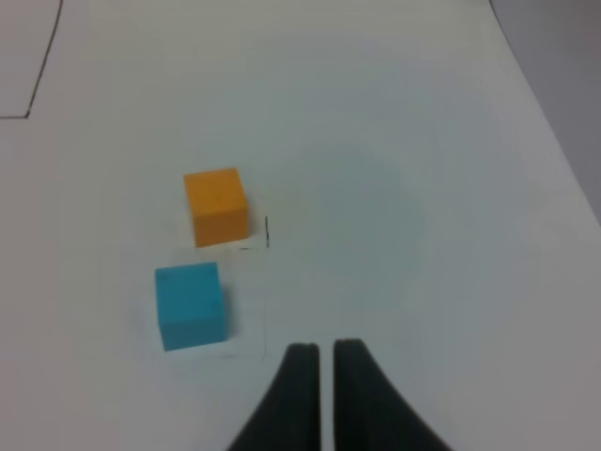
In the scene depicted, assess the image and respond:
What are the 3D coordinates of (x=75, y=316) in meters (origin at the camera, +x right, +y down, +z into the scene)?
(-0.151, 0.059, 0.387)

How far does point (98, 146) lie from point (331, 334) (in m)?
0.263

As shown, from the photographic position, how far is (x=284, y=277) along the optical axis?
0.416 m

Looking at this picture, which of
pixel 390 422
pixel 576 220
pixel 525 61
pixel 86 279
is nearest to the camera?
pixel 390 422

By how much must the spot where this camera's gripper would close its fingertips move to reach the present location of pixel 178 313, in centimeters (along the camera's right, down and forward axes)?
(-7.9, 2.2, 23.5)

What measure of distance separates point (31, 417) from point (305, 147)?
0.975ft

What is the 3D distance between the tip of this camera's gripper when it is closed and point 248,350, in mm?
266

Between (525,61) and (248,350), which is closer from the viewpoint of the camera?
(248,350)

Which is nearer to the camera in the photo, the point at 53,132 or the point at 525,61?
the point at 53,132

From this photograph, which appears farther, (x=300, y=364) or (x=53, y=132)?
(x=53, y=132)

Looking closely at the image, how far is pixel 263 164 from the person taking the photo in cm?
48.8

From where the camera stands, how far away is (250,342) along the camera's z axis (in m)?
0.382

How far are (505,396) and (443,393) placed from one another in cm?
4.0

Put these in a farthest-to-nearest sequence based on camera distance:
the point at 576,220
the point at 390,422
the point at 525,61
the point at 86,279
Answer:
the point at 525,61 → the point at 576,220 → the point at 86,279 → the point at 390,422

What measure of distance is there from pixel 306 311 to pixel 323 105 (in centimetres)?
22.8

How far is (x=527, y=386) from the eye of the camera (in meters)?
0.372

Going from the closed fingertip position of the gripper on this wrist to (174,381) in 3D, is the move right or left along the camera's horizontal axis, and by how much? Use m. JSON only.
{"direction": "left", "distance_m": 0.083}

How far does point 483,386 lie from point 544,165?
229mm

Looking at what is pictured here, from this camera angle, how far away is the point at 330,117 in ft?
1.745

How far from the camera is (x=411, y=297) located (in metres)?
0.411

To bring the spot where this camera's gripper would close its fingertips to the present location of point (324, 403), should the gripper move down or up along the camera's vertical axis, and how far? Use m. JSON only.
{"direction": "down", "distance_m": 0.080}

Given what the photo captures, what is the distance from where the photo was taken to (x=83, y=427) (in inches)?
13.38

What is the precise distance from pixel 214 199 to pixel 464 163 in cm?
23.1

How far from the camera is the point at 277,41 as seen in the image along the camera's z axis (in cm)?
60.3

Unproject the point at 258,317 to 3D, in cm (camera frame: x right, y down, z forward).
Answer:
(-2.8, 6.1, 39.5)

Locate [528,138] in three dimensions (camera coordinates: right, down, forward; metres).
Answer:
(0.212, -0.084, 0.527)

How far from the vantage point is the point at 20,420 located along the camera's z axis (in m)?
0.341
